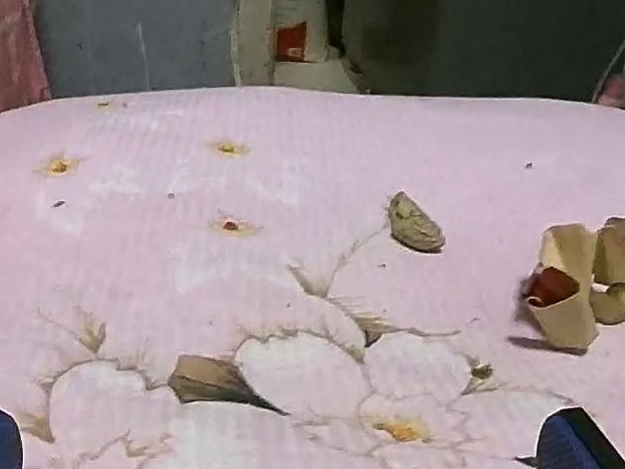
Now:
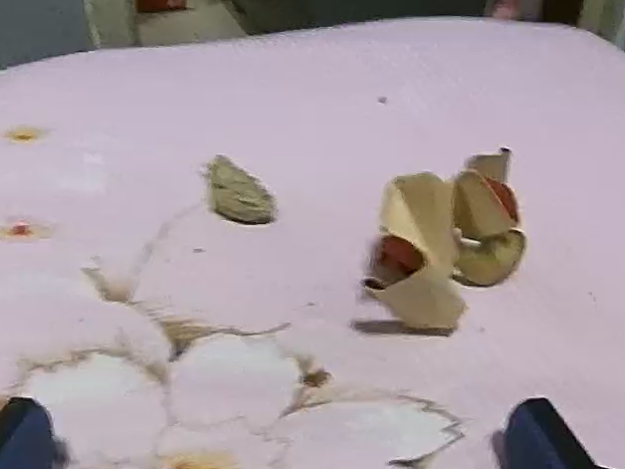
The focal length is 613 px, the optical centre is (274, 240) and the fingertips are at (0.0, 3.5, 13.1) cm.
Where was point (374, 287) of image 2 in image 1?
[535, 305]
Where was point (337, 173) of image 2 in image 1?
[493, 221]
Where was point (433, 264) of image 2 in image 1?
[582, 293]
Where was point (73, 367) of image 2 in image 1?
[283, 341]
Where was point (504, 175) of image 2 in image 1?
out of view
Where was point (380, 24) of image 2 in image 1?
[521, 100]
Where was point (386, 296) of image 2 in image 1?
[542, 315]
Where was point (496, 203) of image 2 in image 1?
out of view
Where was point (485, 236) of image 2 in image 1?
[613, 283]
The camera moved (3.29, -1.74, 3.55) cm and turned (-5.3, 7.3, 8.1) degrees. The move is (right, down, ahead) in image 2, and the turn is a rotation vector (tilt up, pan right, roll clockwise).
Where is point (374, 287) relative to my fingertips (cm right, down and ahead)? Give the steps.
In image 1: (535, 305)
Lens distortion: too large to triangulate
Estimated depth ≈ 14.7 cm
Right of the camera = (x − centre x) × depth ÷ focal length = (374 − 274) × 14.7 ÷ 613 = 2.4 cm
Down from the camera = (y − centre y) × depth ÷ focal length = (287 − 240) × 14.7 ÷ 613 = 1.1 cm
From the fingertips = (right, down, depth) − fingertips = (2.4, 1.1, 14.7) − (0.0, 3.5, 13.1) = (2.4, -2.4, 1.6) cm
If I closed now, would that point be between the fingertips? no
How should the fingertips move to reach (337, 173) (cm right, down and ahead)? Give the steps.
In image 1: (493, 221)
Lens distortion: too large to triangulate
Estimated depth ≈ 20.2 cm
Right of the camera = (x − centre x) × depth ÷ focal length = (337 − 274) × 20.2 ÷ 613 = 2.1 cm
Down from the camera = (y − centre y) × depth ÷ focal length = (173 − 240) × 20.2 ÷ 613 = -2.2 cm
From the fingertips = (right, down, depth) − fingertips = (2.1, -2.2, 20.2) − (0.0, 3.5, 13.1) = (2.1, -5.7, 7.1) cm
If I closed now, would that point be between the fingertips? no
